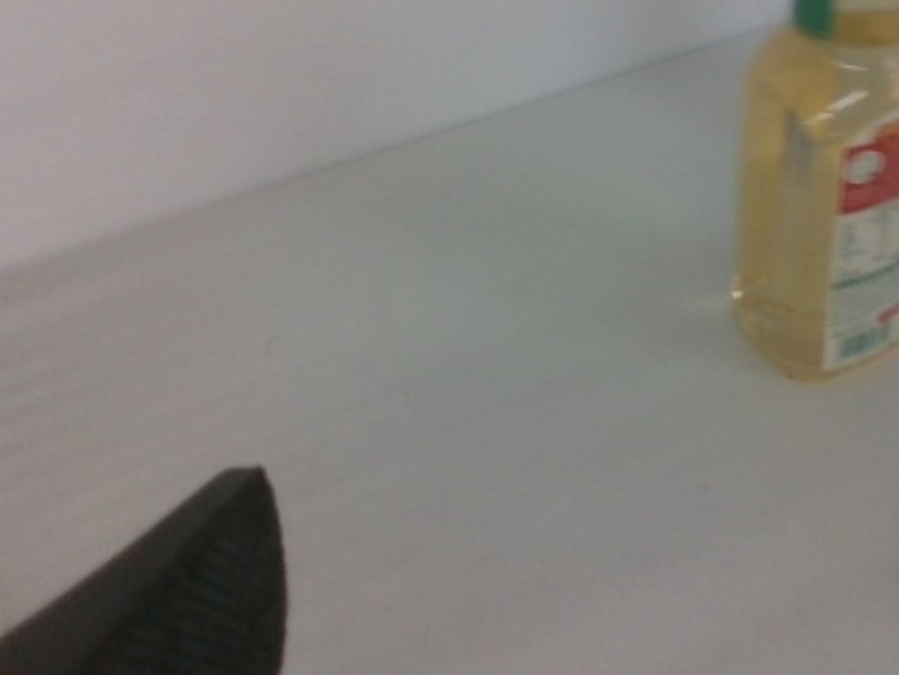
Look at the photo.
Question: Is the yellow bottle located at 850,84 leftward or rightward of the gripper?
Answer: right

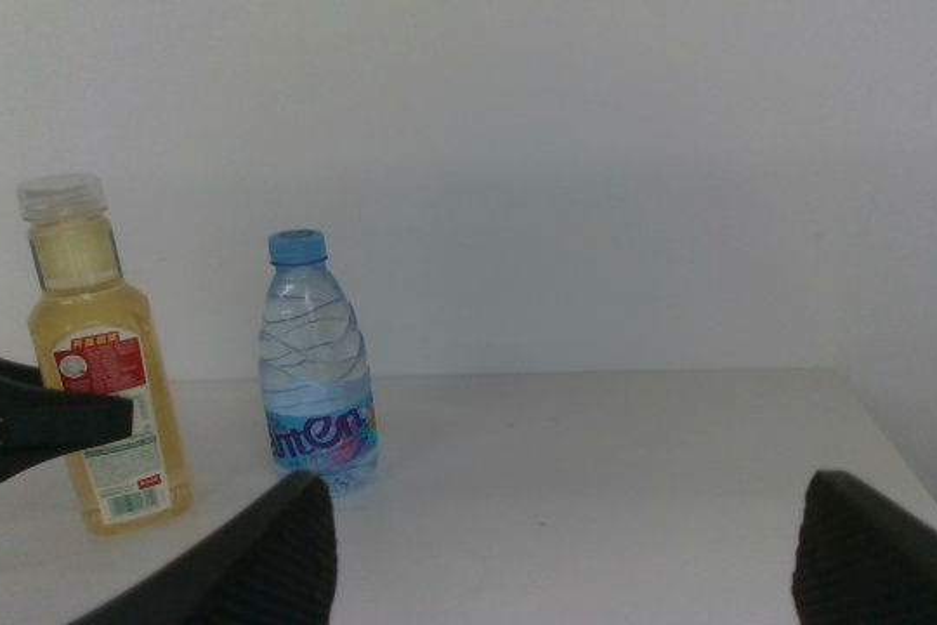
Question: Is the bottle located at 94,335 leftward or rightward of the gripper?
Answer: left

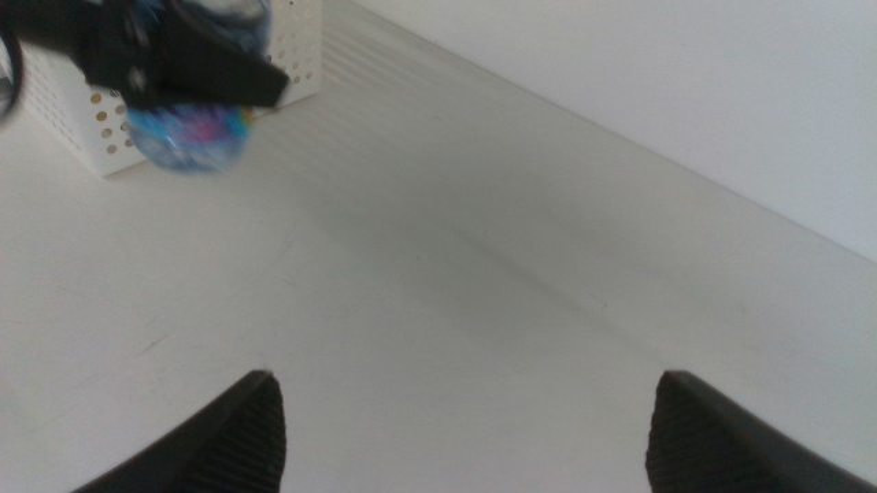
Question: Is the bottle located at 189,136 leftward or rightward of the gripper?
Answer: left

